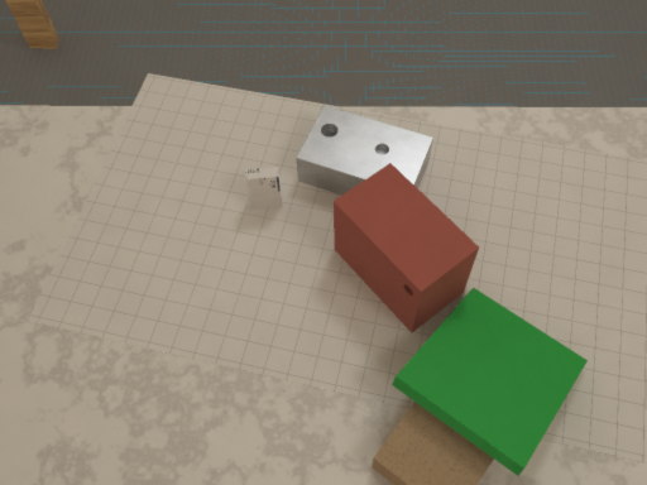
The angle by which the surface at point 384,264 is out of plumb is 1 deg.
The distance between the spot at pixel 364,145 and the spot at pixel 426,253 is 0.178m.
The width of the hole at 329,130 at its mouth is 0.020m.
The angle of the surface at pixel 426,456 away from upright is 90 deg.
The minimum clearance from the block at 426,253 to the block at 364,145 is 0.005m.
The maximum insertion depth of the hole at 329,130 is 0.016m.
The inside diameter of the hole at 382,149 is 0.016m.
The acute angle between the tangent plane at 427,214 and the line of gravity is 90 deg.
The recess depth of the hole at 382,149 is 0.010m.
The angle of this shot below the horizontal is 60 deg.
